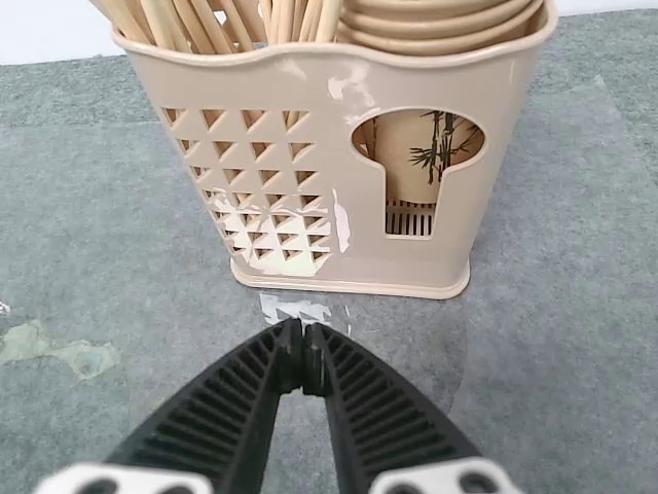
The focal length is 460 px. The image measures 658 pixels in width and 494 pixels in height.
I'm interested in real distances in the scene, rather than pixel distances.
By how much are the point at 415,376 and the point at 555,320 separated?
83 millimetres

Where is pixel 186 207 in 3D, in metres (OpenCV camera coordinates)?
(-0.104, -0.027, 0.315)

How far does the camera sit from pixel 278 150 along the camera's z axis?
178mm

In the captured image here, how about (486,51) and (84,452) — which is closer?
(486,51)

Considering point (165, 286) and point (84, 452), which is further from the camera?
point (165, 286)

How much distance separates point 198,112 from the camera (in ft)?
0.545

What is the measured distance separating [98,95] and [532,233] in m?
0.357

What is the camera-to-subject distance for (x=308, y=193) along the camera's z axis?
0.199 m

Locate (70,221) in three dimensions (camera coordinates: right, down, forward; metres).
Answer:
(-0.182, -0.017, 0.315)

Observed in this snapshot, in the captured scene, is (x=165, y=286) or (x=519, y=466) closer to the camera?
(x=519, y=466)

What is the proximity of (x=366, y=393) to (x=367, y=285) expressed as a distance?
6.56 inches

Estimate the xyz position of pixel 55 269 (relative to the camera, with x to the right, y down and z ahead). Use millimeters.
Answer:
(-180, 14, 294)

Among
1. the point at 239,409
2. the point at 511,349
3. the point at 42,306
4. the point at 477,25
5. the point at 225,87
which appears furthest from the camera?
the point at 42,306

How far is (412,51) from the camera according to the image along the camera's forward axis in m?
0.138

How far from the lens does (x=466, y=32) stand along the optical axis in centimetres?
13.4

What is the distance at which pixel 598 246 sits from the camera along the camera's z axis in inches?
10.85

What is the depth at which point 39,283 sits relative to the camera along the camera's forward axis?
0.289m

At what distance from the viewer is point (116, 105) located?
38.1 centimetres

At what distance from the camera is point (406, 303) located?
0.264 metres

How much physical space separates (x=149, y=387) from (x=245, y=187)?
126 mm

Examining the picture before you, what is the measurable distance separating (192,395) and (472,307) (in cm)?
19.5

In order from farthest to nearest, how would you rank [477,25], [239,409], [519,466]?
[519,466], [477,25], [239,409]

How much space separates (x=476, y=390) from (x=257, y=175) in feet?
0.494
